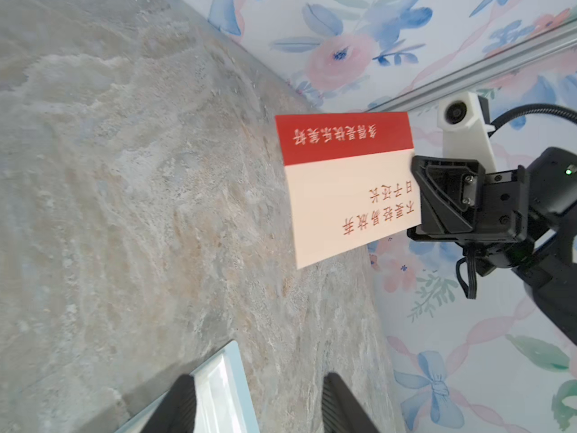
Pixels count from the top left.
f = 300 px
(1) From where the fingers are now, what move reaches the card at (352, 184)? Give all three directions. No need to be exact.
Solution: You'd move 7 cm right, 1 cm up and 14 cm forward.
